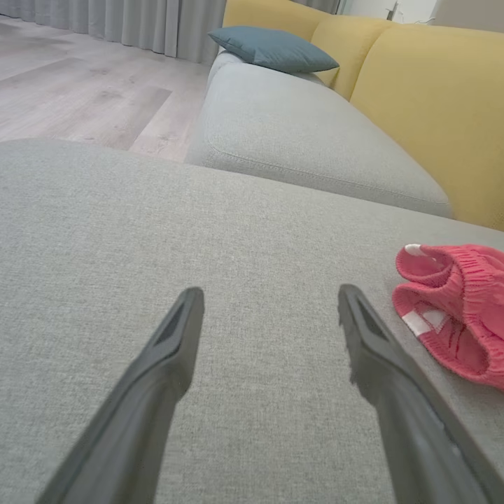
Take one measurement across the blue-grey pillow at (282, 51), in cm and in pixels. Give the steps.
Real span: about 65.2 cm
Edge pixels: (210, 32), (338, 66)
Apparent span = sqrt((338 - 210)^2 + (66 - 32)^2) = 132 px
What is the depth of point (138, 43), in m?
3.133
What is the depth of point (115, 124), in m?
1.461
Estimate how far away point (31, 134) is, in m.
1.194
